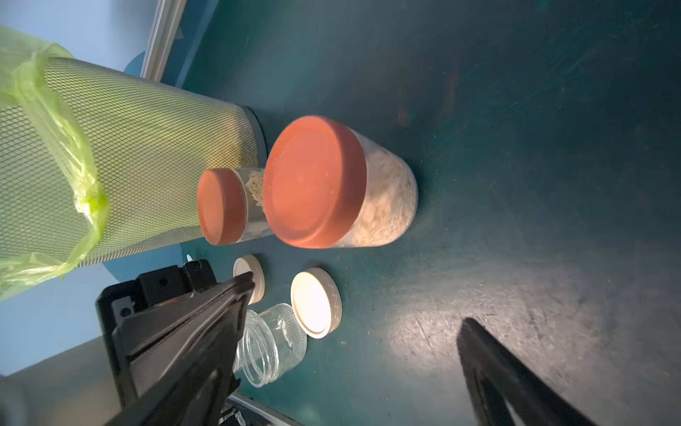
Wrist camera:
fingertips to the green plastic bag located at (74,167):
277 millimetres
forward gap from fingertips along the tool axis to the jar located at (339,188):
63 millimetres
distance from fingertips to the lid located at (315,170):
87 millimetres
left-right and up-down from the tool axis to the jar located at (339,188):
left by 2 millimetres and up by 32 millimetres
